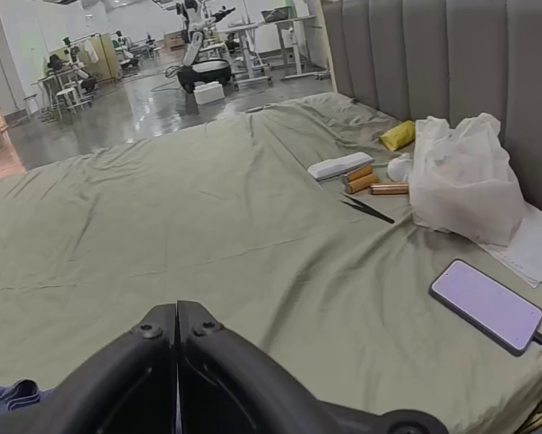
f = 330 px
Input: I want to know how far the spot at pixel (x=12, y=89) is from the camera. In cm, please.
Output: 486.6 cm.
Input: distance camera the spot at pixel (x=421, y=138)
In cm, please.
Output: 52.4 cm.
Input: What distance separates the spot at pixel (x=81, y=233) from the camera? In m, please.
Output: 0.632 m.
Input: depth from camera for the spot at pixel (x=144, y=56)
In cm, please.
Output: 612.3 cm.
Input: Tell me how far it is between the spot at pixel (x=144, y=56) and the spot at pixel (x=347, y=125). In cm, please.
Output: 679.2 cm.
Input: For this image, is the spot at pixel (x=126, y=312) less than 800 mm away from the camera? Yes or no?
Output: Yes.
